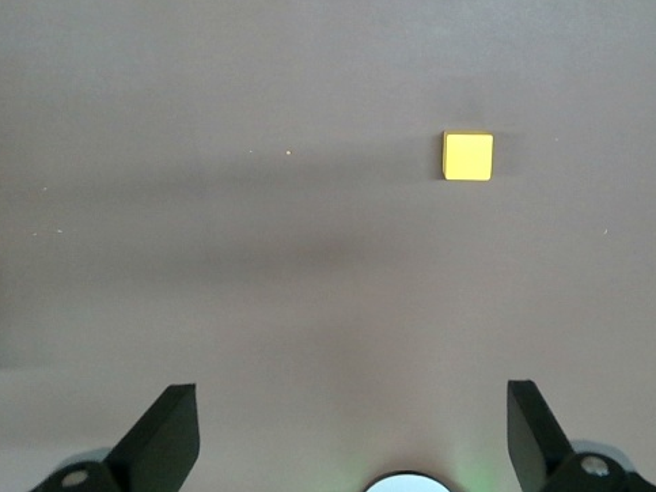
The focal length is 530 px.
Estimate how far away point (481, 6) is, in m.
0.576
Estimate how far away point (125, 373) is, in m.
0.705
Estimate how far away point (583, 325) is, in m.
0.658
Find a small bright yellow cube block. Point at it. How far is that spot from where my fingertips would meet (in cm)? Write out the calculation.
Where the fingertips would meet: pixel (353, 392), depth ~ 16.4 cm
Small bright yellow cube block: pixel (467, 151), depth ~ 56.7 cm
Forward = object depth - fingertip depth = 56.7 - 16.4 = 40.3 cm
Right of the fingertips ~ 9.7 cm
Down from the fingertips ~ -11.3 cm
Straight-line distance = sqrt(forward**2 + right**2 + down**2) = sqrt(40.3**2 + 9.7**2 + (-11.3)**2) = 43.0 cm
